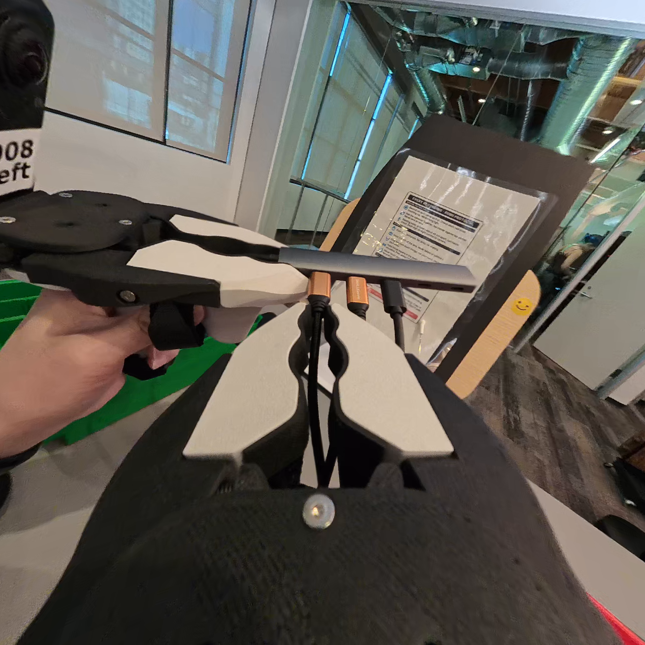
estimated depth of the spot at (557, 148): 4735 millimeters
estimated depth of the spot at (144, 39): 2088 millimeters
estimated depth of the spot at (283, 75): 2724 millimeters
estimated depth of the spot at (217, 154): 2998 millimeters
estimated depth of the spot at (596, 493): 1679 millimeters
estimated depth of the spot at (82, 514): 264 millimeters
